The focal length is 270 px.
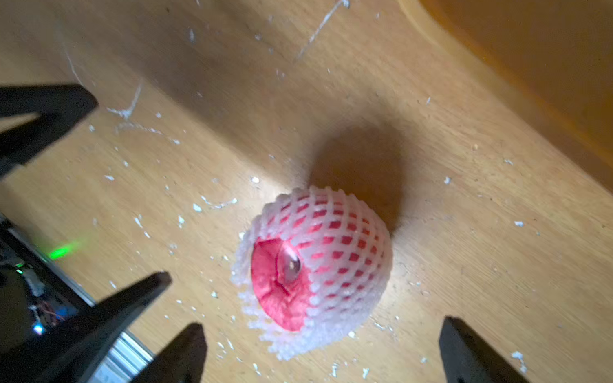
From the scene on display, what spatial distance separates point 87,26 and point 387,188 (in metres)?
0.27

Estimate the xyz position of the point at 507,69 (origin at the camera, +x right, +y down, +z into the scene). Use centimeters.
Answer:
(10.3, -5.9, 13.3)

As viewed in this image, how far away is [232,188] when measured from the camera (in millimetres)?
227

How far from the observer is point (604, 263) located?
148mm

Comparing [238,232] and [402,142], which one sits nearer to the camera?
[402,142]

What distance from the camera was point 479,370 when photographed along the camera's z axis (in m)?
0.07

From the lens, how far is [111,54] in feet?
0.74

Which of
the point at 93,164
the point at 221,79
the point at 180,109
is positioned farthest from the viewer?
the point at 93,164

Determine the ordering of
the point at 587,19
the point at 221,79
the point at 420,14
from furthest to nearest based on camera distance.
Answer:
the point at 221,79 > the point at 587,19 > the point at 420,14

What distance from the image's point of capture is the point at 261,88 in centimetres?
18.8

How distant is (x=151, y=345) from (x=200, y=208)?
21.5 centimetres

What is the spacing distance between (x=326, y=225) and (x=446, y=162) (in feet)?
0.28

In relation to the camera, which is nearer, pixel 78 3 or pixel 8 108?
pixel 8 108

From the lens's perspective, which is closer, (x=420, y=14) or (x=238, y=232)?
(x=420, y=14)

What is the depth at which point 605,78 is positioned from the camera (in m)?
0.12

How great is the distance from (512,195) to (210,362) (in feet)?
1.08

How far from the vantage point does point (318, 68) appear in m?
0.17

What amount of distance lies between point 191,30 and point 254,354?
27.7cm

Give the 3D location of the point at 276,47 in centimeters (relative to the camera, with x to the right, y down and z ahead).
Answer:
(-1.9, -8.8, 17.5)

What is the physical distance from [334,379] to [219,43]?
279 millimetres

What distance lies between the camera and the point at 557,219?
0.15m

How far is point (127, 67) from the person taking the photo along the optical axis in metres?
0.23

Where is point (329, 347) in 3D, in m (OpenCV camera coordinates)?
(0.021, 0.128, 0.246)
